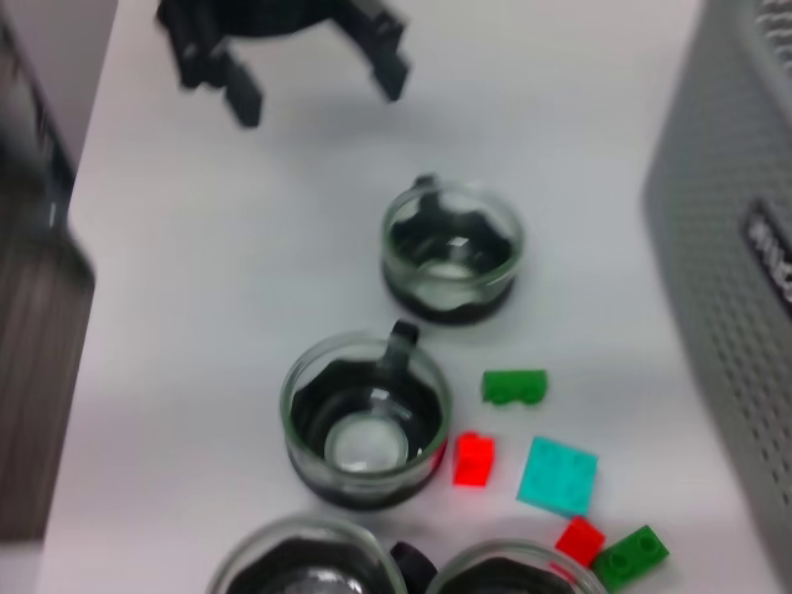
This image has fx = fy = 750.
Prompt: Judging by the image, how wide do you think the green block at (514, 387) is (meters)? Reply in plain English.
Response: Around 0.016 metres across.

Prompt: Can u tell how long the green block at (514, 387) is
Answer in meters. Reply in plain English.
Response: Around 0.033 metres, longest side.

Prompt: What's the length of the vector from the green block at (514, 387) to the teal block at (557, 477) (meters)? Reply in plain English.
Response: About 0.047 metres.

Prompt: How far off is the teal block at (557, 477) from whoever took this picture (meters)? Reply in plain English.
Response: The camera is 0.348 metres from the teal block at (557, 477).

